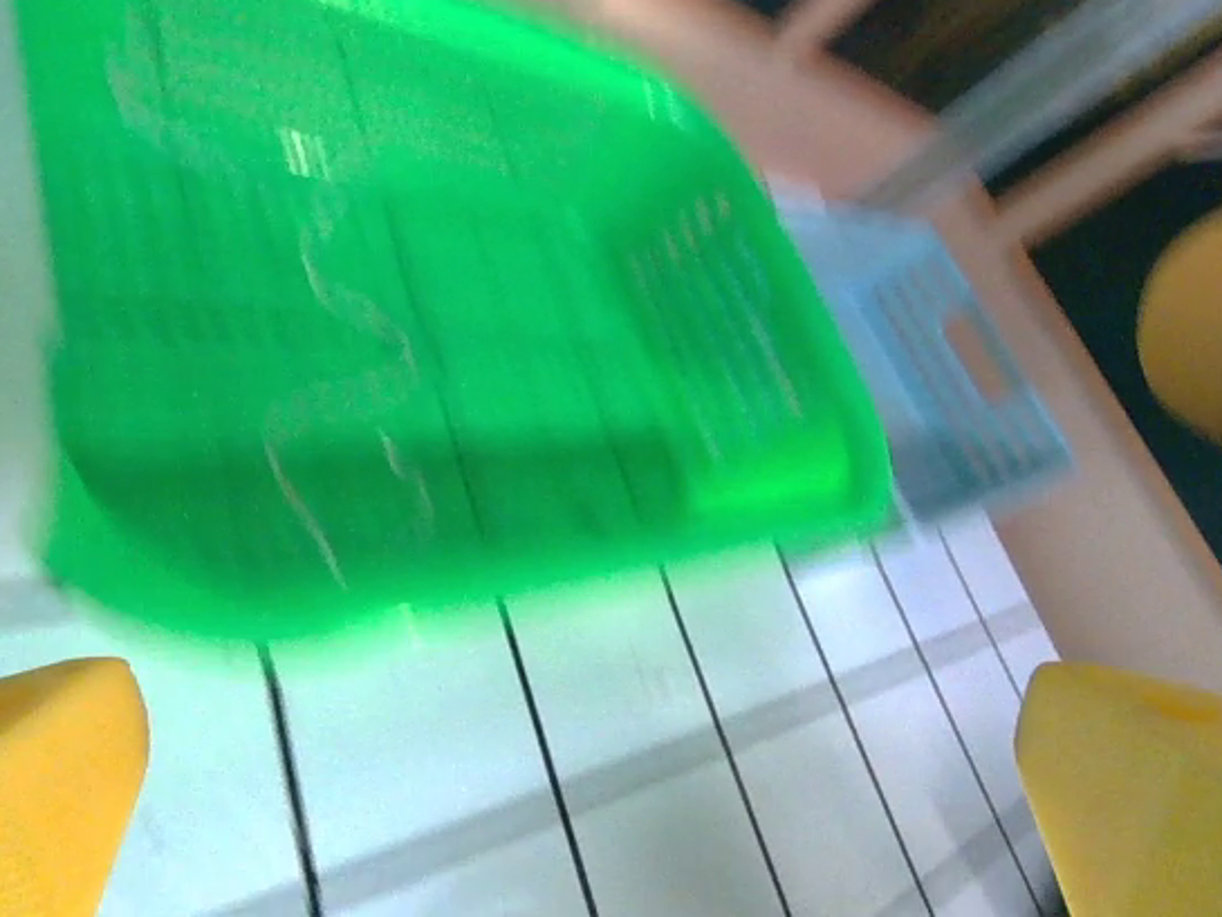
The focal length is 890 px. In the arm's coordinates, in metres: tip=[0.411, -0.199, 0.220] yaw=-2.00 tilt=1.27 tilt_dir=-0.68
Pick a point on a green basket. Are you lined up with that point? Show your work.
Green basket: at (442, 317)
Going straight down, the gripper lands: below the picture
Error right in the picture ~ 0.075 m
Error up in the picture ~ 0.257 m
Picture right, in the arm's axes = (cos(yaw), sin(yaw)) = (cos(-2.00), sin(-2.00)) = (-0.416, -0.909)
Picture up, in the arm's axes = (-sin(yaw), cos(yaw)) = (0.909, -0.416)
Move = error right * picture right + error up * picture up = 0.075 * (-0.416, -0.909) + 0.257 * (0.909, -0.416) = (0.202, -0.175) m
New position = tip + move = (0.411, -0.199) + (0.202, -0.175) = (0.613, -0.374) m
Distance to move = sqrt(0.202**2 + (-0.175)**2) = 0.267 m
Lined up (within 0.02 m)? 0.267 >= 0.02, so no
